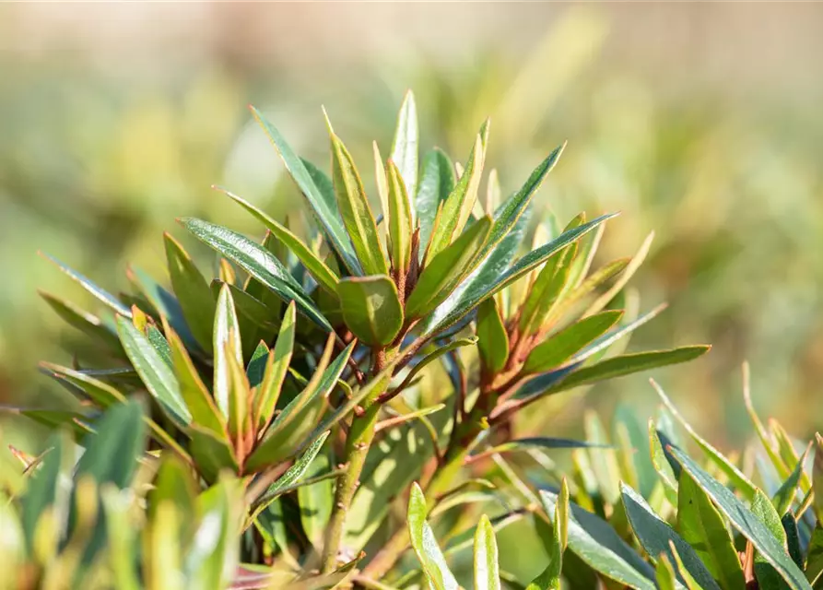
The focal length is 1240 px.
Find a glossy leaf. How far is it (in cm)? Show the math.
Pixel: (312, 194)
Edge pixels: (253, 107), (358, 273)
Apparent size = sqrt((358 - 253)**2 + (273 - 107)**2) = 196 px
Actual size ~ 5.5 cm
Distance = focal length * actual size / apparent size = 1240 * 5.5 / 196 = 34.8 cm
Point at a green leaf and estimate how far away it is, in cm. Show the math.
Pixel: (501, 275)
Edge pixels: (426, 324), (614, 214)
Apparent size = sqrt((614 - 426)**2 + (324 - 214)**2) = 218 px
Actual size ~ 6.0 cm
Distance = focal length * actual size / apparent size = 1240 * 6.0 / 218 = 34.1 cm
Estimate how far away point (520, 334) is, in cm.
37.7
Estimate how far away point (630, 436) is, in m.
0.442
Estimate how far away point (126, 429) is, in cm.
28.9
